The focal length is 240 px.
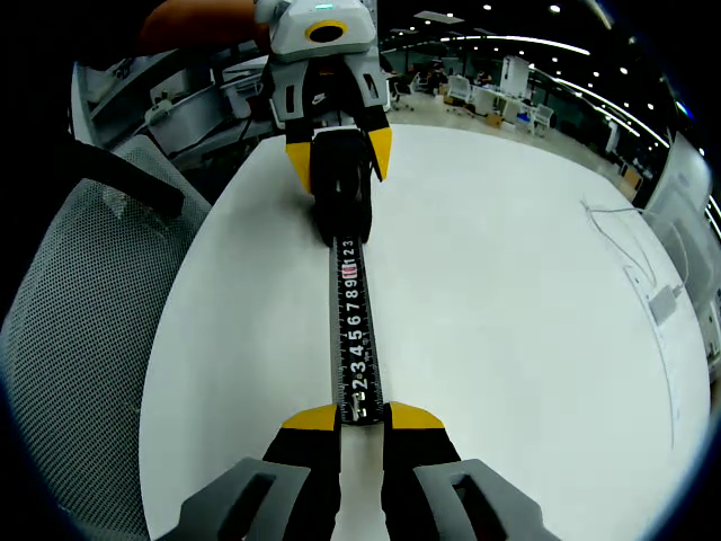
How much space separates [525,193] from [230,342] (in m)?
0.35

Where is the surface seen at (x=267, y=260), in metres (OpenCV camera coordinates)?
(-0.077, -0.020, 0.179)

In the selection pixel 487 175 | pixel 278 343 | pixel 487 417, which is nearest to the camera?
pixel 487 417

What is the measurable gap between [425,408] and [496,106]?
4697mm

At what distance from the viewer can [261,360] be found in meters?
0.13

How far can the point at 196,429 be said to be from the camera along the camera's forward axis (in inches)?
4.08

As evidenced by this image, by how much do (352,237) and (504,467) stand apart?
197 mm

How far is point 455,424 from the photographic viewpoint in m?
0.11

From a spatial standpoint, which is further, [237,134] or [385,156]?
[237,134]

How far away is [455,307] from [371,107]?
0.18m

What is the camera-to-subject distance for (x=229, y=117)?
923mm

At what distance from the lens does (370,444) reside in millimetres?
106

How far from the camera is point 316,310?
15.3cm

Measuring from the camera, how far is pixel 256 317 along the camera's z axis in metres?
0.15

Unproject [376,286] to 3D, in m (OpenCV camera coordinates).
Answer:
(0.009, 0.000, 0.163)

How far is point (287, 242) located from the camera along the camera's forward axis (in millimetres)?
191

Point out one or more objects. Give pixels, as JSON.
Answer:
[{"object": "mesh chair", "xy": [78, 326]}]

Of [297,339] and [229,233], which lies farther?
[229,233]
